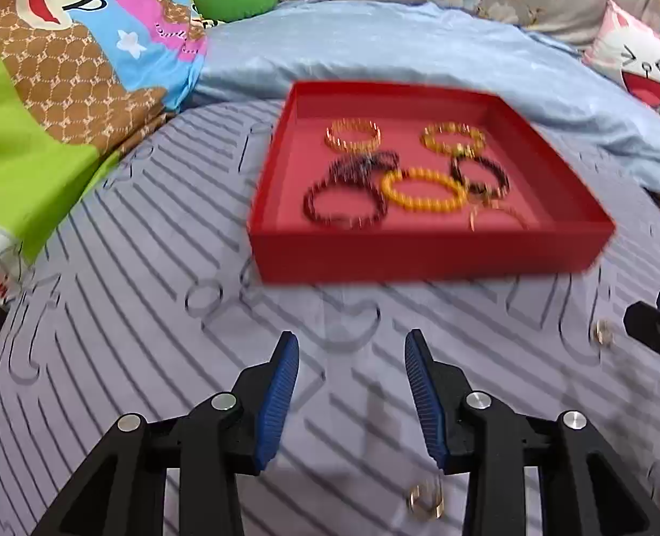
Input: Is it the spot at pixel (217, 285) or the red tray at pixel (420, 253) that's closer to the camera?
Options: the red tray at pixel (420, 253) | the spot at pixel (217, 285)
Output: the red tray at pixel (420, 253)
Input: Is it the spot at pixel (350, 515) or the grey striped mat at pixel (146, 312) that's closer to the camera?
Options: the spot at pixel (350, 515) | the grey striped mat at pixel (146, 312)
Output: the spot at pixel (350, 515)
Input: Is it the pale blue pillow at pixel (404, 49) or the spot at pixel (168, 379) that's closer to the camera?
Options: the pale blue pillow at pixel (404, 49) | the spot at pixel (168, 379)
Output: the spot at pixel (168, 379)
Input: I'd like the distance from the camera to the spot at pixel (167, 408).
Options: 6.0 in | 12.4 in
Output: 6.0 in
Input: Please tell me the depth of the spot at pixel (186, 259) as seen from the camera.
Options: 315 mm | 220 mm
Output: 220 mm
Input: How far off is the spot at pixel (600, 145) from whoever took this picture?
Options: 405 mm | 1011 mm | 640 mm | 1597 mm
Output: 405 mm
